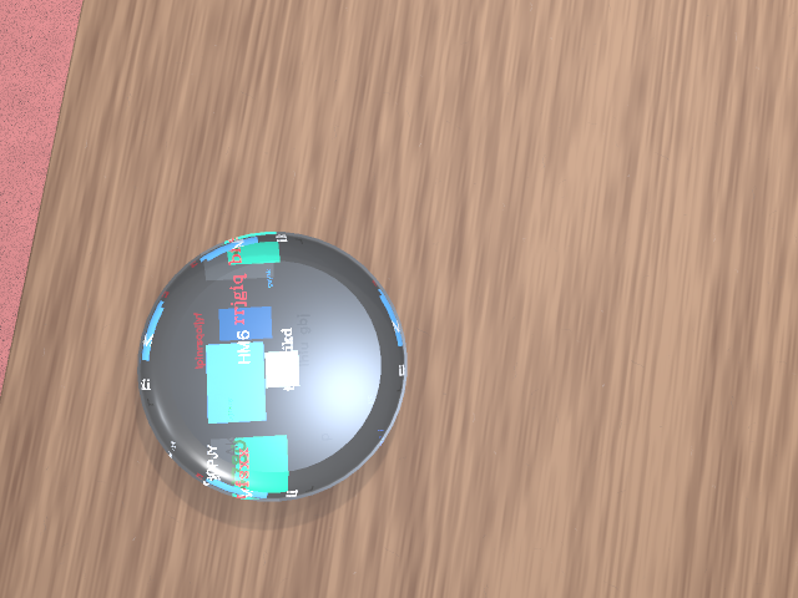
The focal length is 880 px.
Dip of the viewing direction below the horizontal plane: 83 deg
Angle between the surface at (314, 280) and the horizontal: 0 deg
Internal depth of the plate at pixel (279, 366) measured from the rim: 1.5 centimetres
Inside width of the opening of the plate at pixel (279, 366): 18.7 centimetres
